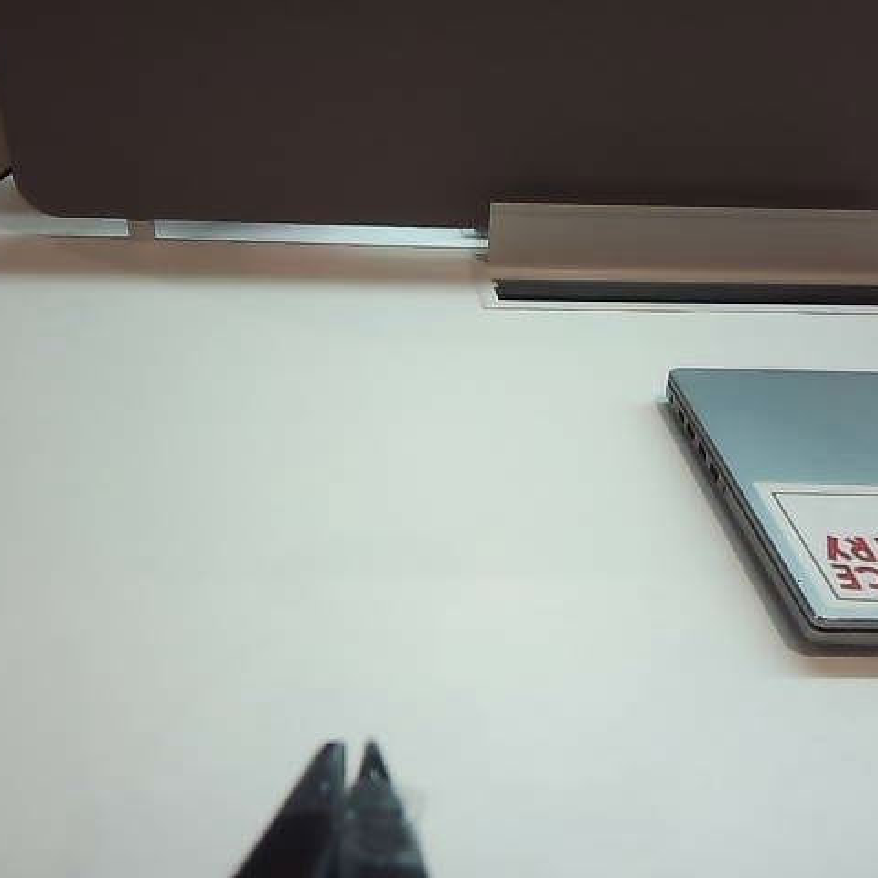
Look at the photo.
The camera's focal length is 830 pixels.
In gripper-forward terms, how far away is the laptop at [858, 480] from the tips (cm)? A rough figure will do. 29 centimeters
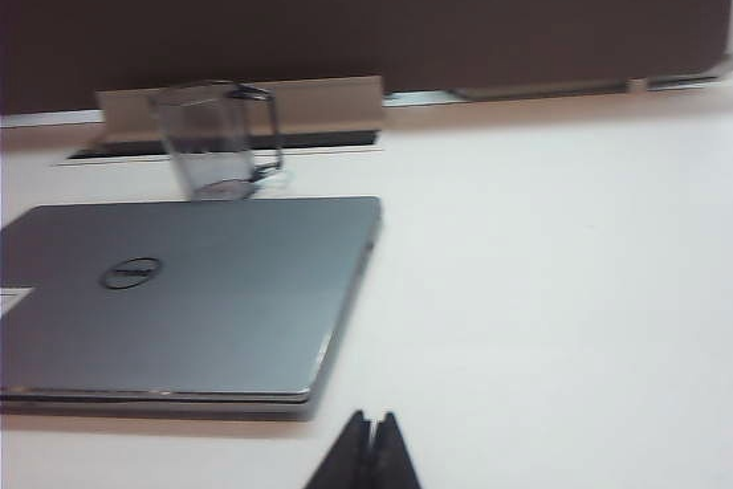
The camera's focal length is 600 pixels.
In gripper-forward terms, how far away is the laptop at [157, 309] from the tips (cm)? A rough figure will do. 23 centimeters
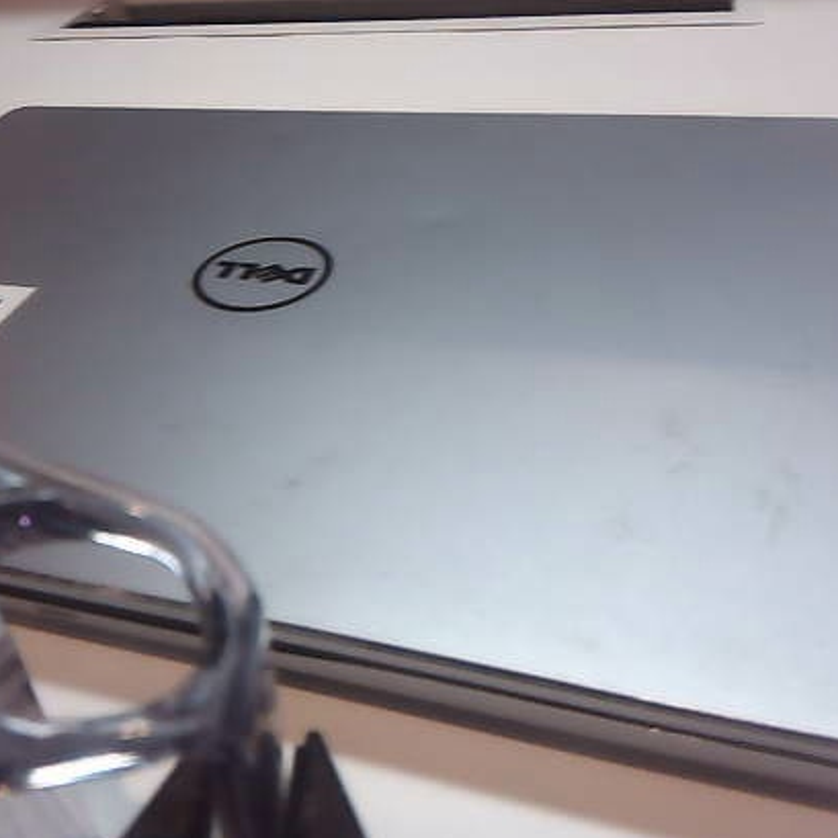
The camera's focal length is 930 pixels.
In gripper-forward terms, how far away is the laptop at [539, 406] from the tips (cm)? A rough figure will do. 11 centimeters
